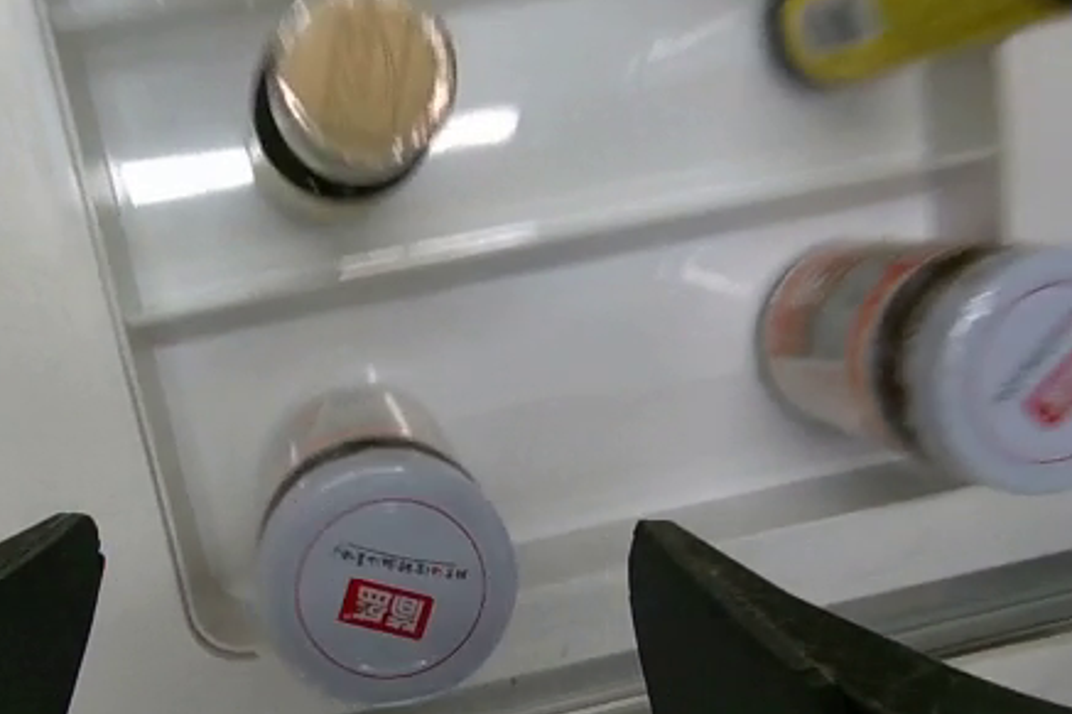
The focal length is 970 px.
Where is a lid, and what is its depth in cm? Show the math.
Position in the image: (388, 563)
Edges: (258, 575), (516, 575)
Span in pixels = 516 - 258 = 258 px
Real span ≈ 5.9 cm
Depth = focal length × real span / span in pixels = 970 × 5.9 / 258 = 22.2 cm
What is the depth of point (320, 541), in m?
0.216
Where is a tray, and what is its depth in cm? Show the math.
Position in the image: (562, 285)
Edges: (103, 244), (997, 196)
Span in pixels = √((997 - 103)² + (244 - 196)²) = 895 px
Real span ≈ 29.3 cm
Depth = focal length × real span / span in pixels = 970 × 29.3 / 895 = 31.8 cm
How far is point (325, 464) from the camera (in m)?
0.221
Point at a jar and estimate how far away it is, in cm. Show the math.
Position in the image: (997, 361)
Edges: (960, 478), (965, 245)
Span in pixels = √((965 - 960)² + (478 - 245)²) = 233 px
Real span ≈ 5.9 cm
Depth = focal length × real span / span in pixels = 970 × 5.9 / 233 = 24.6 cm
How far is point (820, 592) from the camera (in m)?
0.346
